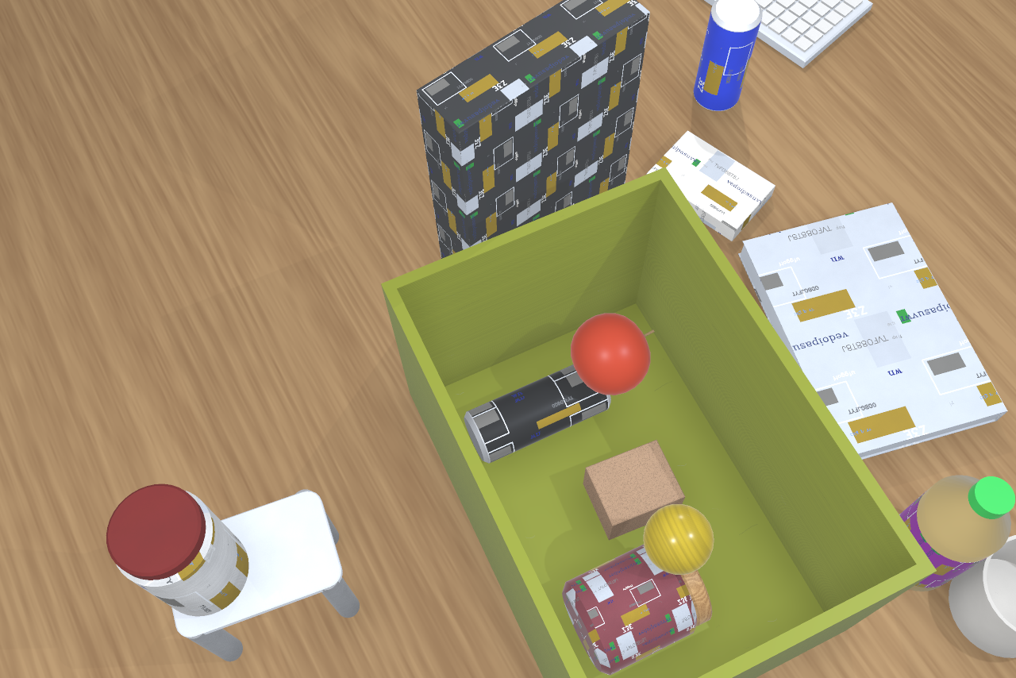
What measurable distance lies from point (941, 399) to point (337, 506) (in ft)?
1.919

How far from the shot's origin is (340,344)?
1.022 m

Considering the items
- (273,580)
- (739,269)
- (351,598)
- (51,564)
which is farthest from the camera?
(739,269)

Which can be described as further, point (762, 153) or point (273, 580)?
point (762, 153)

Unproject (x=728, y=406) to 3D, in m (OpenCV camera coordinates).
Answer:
(0.200, 0.062, 0.906)

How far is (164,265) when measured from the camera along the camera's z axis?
1.068 m

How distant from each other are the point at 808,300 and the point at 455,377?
36.4cm

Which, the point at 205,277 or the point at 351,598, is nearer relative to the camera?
the point at 351,598

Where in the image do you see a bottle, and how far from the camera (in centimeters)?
[960, 524], 78.2 centimeters

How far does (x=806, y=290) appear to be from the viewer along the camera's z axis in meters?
1.011

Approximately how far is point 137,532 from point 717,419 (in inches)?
20.67

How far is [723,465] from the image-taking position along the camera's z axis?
0.953 meters

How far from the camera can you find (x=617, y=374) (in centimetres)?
87.6

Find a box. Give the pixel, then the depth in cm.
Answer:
(631, 488), 89.5 cm

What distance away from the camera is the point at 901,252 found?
1.029 m

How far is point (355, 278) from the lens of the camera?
3.467 feet

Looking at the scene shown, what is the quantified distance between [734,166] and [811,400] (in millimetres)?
412

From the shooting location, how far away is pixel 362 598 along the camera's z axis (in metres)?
0.906

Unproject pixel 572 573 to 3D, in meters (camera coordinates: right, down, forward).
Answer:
(0.059, 0.214, 0.910)
